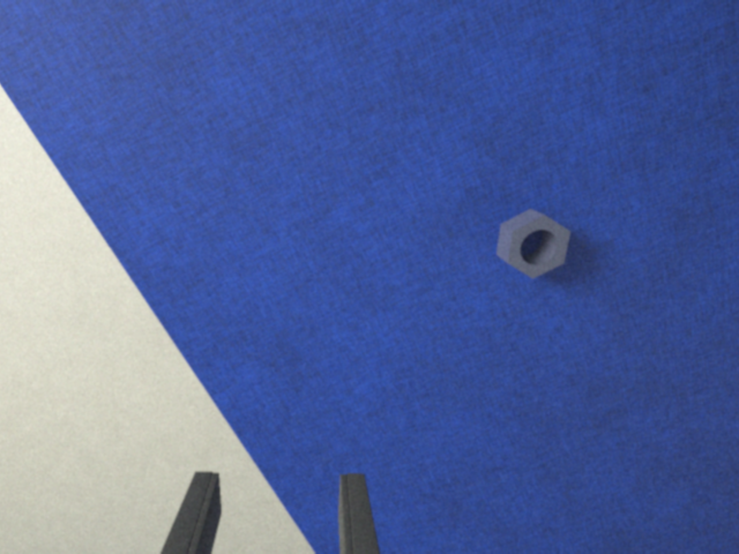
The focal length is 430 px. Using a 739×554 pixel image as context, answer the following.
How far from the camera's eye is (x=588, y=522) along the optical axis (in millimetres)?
427

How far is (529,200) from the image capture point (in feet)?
1.016

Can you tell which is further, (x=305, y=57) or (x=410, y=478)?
(x=410, y=478)

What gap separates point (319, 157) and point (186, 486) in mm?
1407

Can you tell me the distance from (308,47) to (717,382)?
41.0 centimetres

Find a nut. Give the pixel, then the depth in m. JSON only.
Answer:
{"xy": [547, 246], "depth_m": 0.313}

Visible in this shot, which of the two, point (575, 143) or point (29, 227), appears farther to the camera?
point (29, 227)

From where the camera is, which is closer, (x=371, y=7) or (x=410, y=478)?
(x=371, y=7)

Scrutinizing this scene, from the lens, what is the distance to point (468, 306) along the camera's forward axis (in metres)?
0.334

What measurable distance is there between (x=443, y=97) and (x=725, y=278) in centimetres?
25.5

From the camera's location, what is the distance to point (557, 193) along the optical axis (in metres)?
0.310

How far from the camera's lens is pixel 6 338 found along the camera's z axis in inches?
43.15

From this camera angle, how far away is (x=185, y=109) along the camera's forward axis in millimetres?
263

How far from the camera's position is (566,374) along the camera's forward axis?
364mm

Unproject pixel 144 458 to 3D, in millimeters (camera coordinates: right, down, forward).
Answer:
(-703, 567, 1279)

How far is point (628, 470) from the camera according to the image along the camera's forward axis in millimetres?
408

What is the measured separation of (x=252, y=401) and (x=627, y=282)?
0.992 ft

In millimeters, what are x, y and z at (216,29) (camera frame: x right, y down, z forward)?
(-92, -149, 250)
